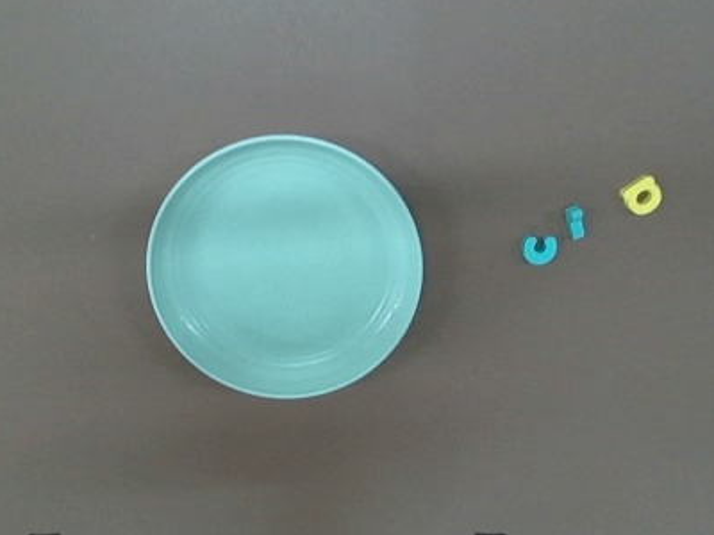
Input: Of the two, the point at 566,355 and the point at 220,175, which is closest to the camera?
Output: point at 220,175
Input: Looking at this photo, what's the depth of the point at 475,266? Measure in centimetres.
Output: 53.0
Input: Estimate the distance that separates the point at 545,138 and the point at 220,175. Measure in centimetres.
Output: 23.3
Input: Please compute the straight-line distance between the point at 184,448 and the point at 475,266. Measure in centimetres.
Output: 27.7
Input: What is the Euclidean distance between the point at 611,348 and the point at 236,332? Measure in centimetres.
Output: 29.6
